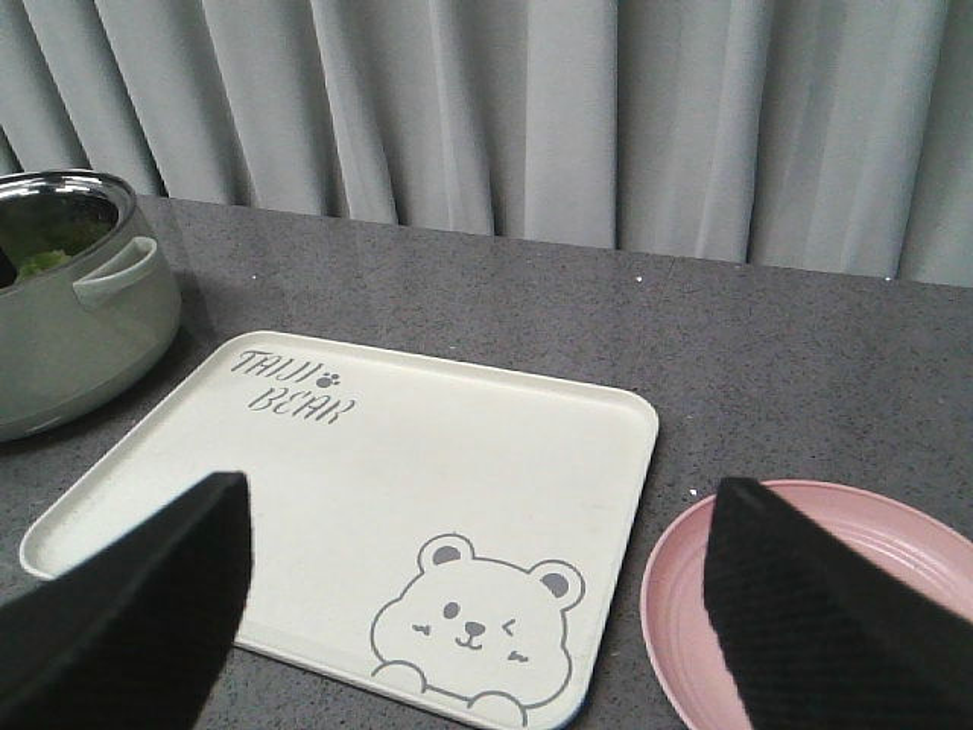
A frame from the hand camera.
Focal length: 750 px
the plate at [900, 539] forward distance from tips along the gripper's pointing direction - 26 centimetres
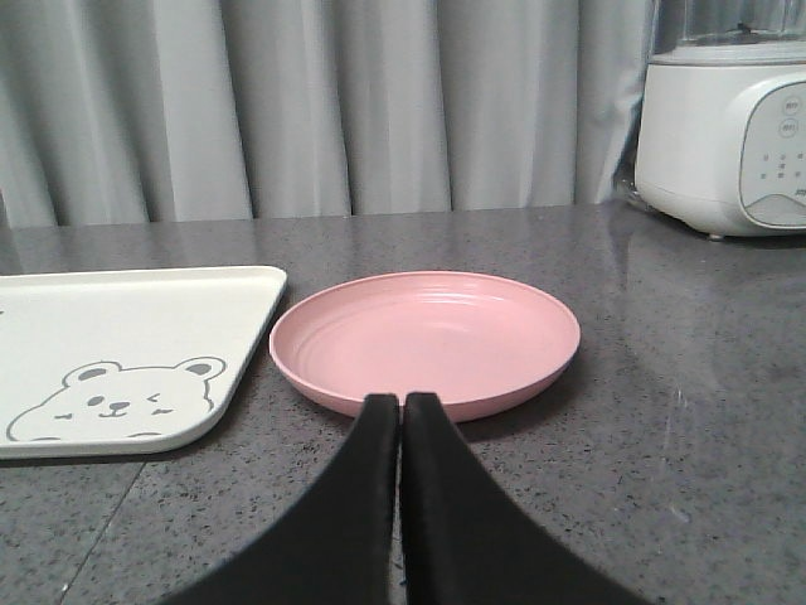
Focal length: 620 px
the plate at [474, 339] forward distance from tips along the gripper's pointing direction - 29 centimetres
